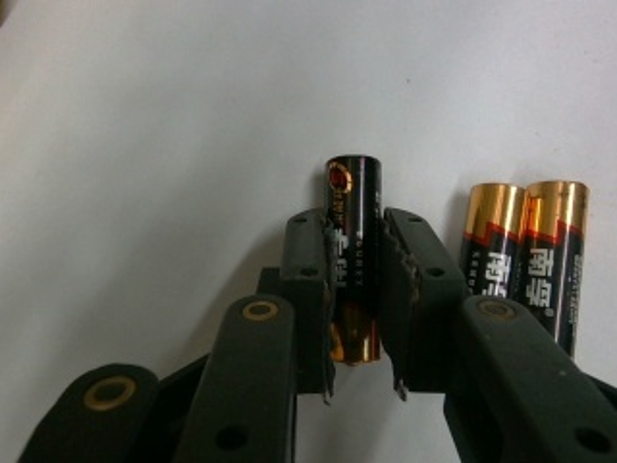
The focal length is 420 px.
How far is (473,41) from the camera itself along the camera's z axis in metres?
0.119

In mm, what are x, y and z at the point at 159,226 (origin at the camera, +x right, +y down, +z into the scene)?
(-40, -1, 112)

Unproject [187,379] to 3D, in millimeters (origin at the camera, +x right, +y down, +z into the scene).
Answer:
(-19, 23, 67)

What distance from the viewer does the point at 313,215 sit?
0.094 m

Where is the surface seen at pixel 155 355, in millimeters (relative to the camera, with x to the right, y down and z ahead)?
(-39, 32, 108)

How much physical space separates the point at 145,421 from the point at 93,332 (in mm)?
65

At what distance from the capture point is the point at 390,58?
4.66 inches

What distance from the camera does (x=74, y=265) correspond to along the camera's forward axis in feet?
0.365

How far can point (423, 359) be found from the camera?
2.86 inches

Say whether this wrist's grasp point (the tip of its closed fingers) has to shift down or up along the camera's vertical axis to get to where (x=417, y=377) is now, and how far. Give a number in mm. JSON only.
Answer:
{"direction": "down", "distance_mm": 18}

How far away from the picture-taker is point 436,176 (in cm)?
11.4

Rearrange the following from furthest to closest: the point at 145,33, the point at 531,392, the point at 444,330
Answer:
the point at 145,33
the point at 444,330
the point at 531,392

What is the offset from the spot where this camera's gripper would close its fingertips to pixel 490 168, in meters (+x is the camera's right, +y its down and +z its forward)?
(0.039, -0.025, 0.000)

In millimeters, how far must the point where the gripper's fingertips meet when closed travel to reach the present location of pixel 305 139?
35

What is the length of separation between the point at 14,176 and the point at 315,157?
82 millimetres

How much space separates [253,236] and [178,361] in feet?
0.123

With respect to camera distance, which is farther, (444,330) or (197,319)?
(197,319)

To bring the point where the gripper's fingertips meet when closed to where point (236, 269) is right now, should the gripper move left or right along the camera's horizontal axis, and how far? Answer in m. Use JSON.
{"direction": "left", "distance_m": 0.030}

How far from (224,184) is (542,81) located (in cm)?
9.4

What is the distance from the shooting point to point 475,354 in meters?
0.061

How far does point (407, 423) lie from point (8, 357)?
0.104 m

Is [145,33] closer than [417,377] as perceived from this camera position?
No

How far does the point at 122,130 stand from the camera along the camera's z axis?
0.381 ft

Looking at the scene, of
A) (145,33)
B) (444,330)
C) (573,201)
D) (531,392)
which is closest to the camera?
(531,392)

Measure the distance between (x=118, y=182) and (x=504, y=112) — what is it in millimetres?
108

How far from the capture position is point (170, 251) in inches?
4.39
